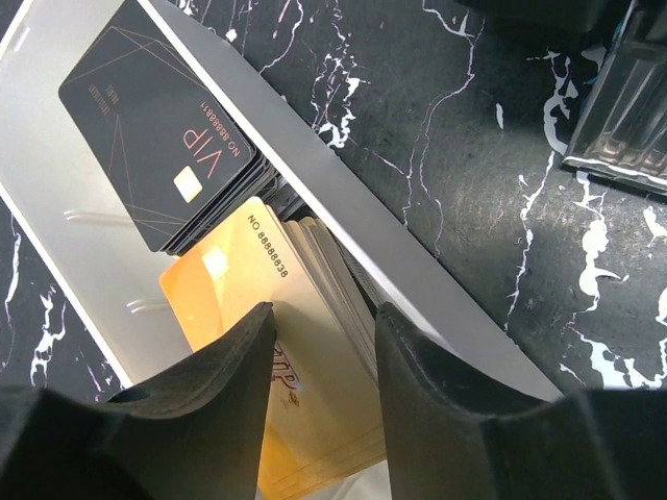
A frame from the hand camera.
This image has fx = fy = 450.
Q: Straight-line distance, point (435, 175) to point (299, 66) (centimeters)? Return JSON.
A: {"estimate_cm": 8.7}
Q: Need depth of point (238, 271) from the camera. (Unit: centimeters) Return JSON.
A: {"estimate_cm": 15.7}
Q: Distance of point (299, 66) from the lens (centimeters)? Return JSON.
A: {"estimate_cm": 22.0}
